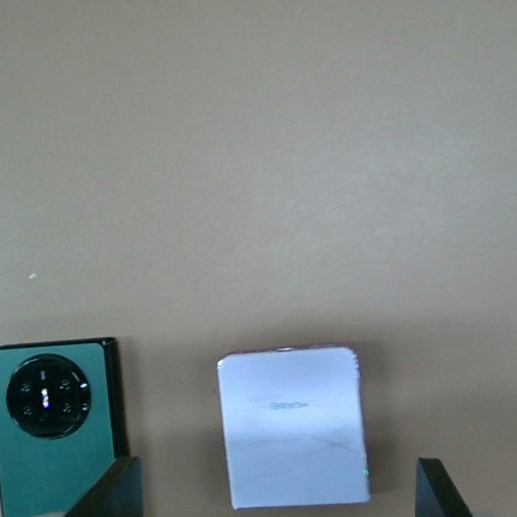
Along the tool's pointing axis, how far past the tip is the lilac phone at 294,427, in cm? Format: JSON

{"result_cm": 8.3}

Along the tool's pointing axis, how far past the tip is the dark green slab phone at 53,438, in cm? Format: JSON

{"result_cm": 8.9}

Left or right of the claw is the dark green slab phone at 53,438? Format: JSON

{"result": "left"}

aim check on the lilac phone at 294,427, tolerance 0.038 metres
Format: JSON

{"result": true}

